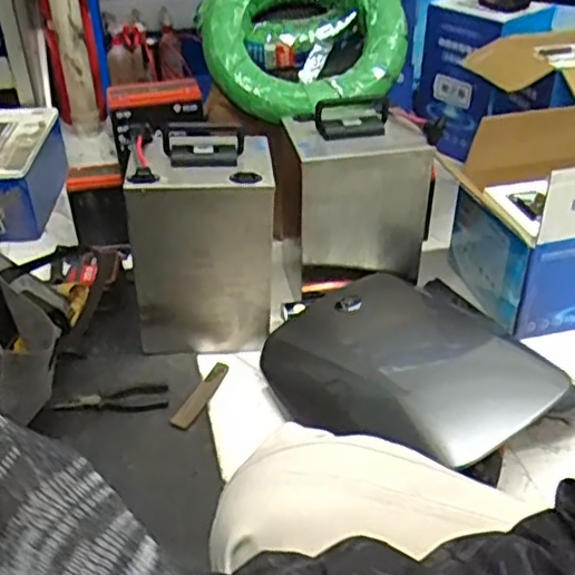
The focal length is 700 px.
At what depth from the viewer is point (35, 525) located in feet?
0.636

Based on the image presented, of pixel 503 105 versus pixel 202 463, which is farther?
pixel 503 105

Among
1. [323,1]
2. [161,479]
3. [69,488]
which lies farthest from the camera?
[323,1]

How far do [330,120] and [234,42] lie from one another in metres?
0.237

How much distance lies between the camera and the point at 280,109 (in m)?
1.187

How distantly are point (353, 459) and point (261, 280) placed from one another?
2.353 ft

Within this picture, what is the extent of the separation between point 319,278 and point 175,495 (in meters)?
0.454

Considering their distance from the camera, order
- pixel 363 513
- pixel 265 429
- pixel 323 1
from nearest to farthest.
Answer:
pixel 363 513, pixel 265 429, pixel 323 1

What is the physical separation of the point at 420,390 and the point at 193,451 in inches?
14.52

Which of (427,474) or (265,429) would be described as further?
(265,429)

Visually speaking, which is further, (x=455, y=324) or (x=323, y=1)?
(x=323, y=1)

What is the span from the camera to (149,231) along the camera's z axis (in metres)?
1.047

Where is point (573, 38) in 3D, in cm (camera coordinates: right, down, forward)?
(58.5, -51.0, 144.1)

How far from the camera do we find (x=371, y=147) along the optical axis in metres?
1.121

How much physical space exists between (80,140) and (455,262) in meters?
0.982

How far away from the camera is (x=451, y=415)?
1.102 m

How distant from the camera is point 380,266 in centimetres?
125.7

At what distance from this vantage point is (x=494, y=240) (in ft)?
4.052

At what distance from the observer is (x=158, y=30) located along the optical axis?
6.055 feet

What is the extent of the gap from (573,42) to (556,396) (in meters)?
0.801

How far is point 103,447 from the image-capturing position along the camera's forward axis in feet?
3.314

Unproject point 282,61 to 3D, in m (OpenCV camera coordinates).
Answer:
(-0.009, -0.412, 1.276)

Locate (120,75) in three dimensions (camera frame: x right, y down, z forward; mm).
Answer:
(-442, -563, 1847)
